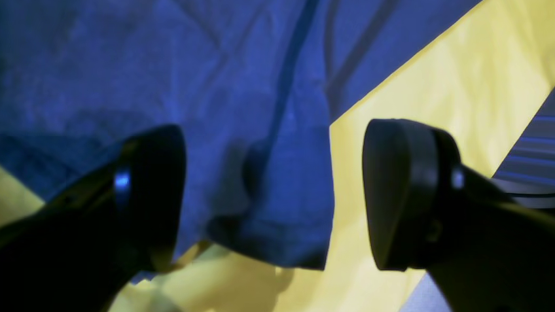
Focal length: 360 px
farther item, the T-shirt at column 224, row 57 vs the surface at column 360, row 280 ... surface at column 360, row 280
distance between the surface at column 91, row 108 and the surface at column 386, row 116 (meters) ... 0.159
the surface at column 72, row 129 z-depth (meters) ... 0.132
